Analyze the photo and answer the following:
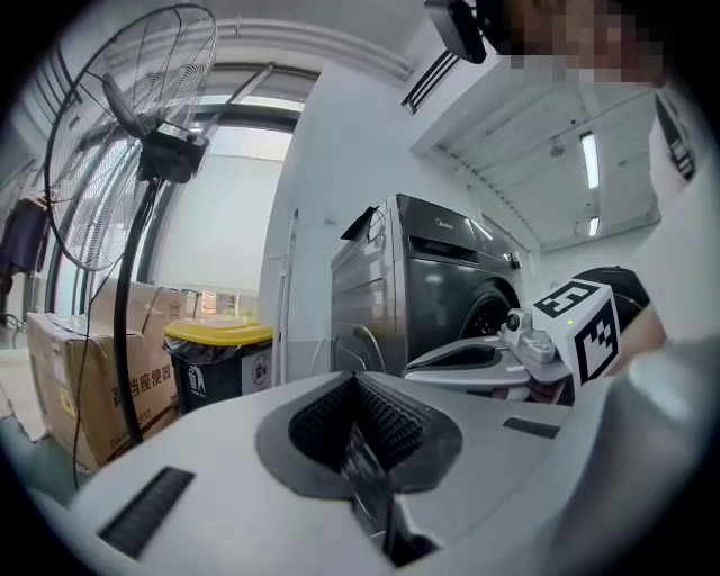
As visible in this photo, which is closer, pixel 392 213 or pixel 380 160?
pixel 392 213

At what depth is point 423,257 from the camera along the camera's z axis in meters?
0.27

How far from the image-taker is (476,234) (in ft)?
1.14

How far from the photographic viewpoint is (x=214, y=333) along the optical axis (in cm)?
40.6

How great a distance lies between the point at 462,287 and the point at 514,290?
0.28m

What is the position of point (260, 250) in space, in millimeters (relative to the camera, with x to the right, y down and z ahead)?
(-699, -270, 1100)

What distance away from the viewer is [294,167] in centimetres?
97.0

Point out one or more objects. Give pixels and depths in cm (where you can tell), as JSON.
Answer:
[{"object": "yellow-lidded bin", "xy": [219, 360], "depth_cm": 37.5}, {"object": "standing fan", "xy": [125, 145]}]

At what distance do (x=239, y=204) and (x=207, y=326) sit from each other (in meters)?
1.12

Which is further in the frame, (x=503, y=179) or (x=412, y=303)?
(x=503, y=179)

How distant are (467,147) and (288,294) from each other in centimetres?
269.1

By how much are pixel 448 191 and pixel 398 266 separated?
2.07 metres

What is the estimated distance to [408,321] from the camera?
25.0 cm

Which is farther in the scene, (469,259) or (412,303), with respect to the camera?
(469,259)

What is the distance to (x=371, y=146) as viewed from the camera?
131.2 centimetres

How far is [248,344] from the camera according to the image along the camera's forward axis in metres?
0.47

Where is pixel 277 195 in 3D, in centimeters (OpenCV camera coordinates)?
(-49.4, -56.5, 90.1)

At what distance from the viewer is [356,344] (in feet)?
1.38
